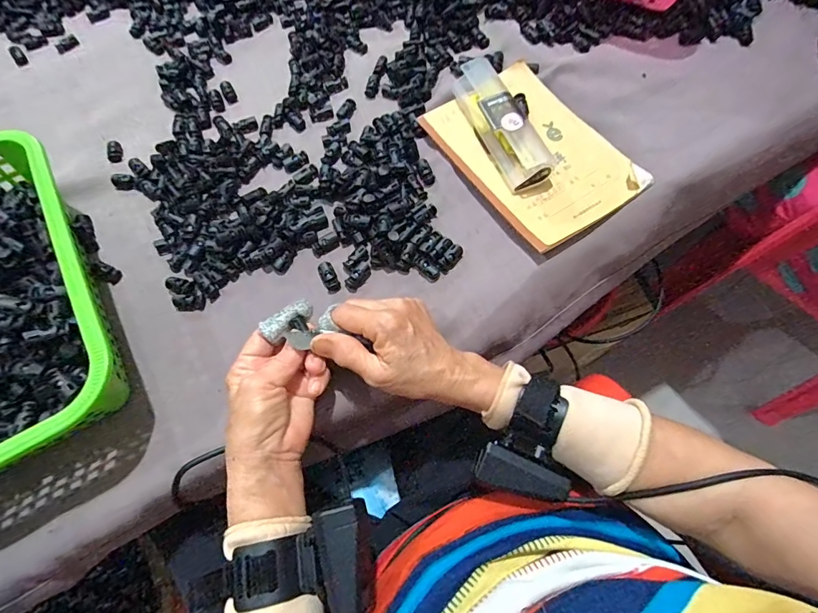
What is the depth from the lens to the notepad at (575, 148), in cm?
45.1
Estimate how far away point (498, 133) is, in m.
0.428
